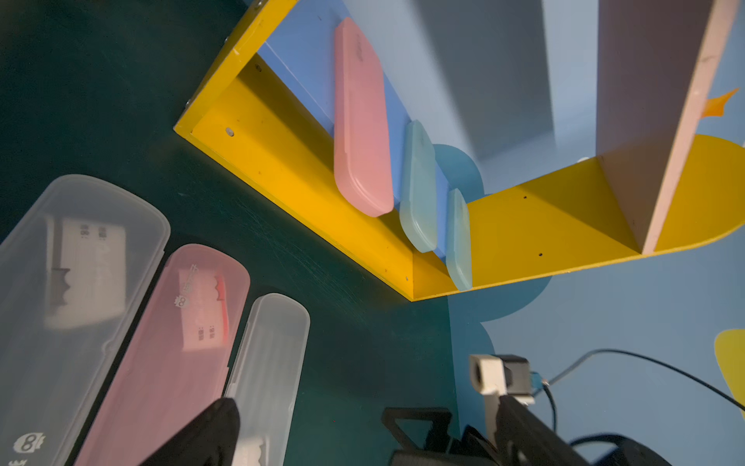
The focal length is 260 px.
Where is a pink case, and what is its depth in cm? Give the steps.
Position in the image: (172, 374)
Edge pixels: (127, 349), (221, 392)
Span in the image = sqrt((221 - 127)^2 + (392 - 349)^2) = 103 px
Actual span ≈ 8.1 cm
Depth = focal length * actual span / span in the image = 260 * 8.1 / 103 = 20.4 cm
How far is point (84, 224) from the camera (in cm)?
18.9
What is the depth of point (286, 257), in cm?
34.8
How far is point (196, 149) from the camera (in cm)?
28.1
